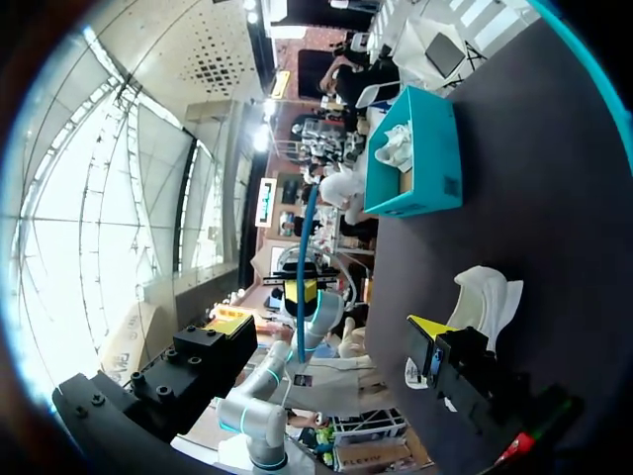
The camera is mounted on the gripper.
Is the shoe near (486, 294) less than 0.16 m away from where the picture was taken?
No.
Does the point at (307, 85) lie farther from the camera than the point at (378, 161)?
Yes.
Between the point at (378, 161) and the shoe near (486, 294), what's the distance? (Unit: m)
That's roughly 0.63 m.
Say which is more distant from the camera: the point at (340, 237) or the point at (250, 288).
The point at (250, 288) is further.
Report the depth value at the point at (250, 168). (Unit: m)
Its depth is about 6.49 m.
